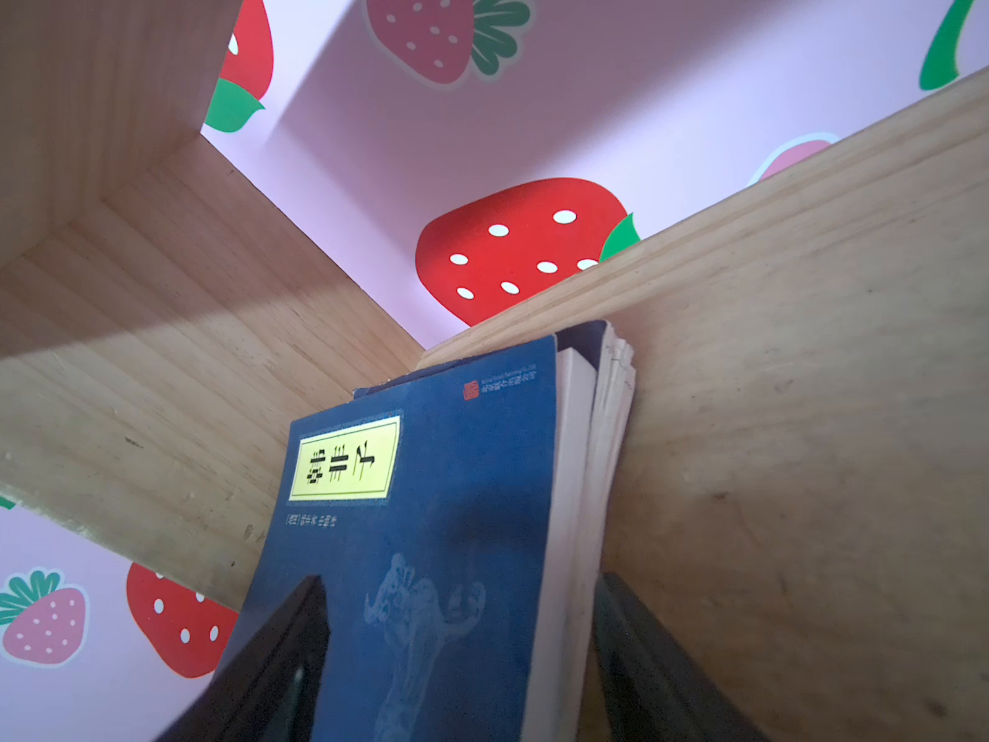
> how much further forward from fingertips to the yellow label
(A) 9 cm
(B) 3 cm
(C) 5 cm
A
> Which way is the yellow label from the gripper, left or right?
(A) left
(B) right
A
